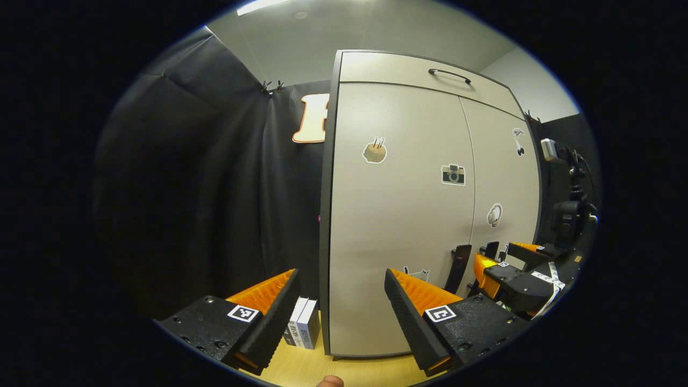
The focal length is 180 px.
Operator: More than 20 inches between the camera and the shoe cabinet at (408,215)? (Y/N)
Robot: N
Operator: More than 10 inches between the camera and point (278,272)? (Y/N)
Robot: Y
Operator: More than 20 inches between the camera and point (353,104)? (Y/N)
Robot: N
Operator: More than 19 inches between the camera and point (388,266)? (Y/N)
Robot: N
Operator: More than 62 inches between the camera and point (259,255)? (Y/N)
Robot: N
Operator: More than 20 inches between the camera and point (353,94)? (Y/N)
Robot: N
